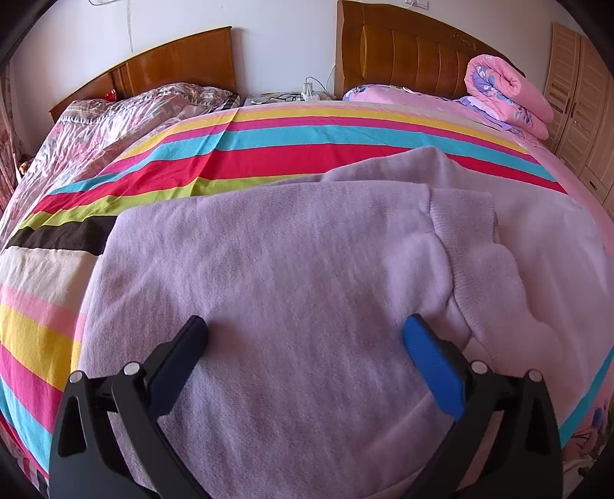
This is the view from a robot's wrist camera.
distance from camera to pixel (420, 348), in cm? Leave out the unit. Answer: 8.7
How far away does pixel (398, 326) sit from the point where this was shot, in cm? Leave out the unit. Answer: 10.3
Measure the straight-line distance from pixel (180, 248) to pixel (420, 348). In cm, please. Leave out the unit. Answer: 13.0
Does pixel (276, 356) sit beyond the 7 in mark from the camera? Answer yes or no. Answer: no
